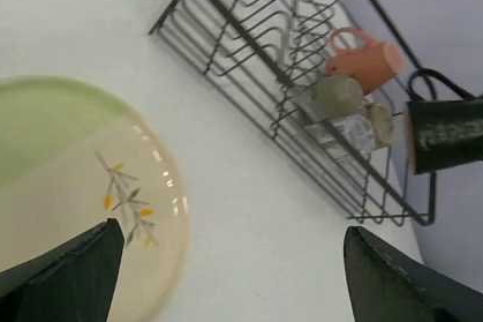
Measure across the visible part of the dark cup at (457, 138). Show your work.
Actual size ~ 5.5 cm
Endpoints: (456, 101), (458, 164)
Size in the image = sqrt((458 - 456)**2 + (164 - 101)**2) = 63 px
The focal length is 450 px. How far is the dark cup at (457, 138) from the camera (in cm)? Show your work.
Depth = focal length * actual size / size in the image = 450 * 5.5 / 63 = 39.3 cm
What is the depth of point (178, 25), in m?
0.470
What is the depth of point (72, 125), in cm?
35.7
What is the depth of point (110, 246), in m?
0.139
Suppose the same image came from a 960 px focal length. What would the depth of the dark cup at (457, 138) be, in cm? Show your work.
Depth = focal length * actual size / size in the image = 960 * 5.5 / 63 = 83.8 cm
